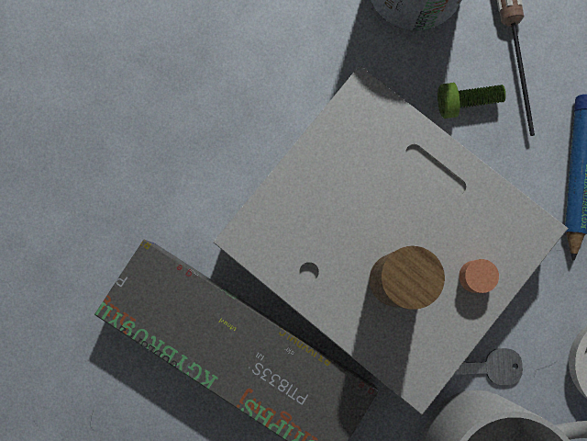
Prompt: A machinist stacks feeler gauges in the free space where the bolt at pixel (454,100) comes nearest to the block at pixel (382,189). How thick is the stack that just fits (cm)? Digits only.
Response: 1.8

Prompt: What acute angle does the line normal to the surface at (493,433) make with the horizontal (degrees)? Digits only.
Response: 90

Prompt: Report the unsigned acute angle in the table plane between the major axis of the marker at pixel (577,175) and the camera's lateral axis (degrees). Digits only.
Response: 83

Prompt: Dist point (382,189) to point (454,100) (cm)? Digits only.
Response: 8.2

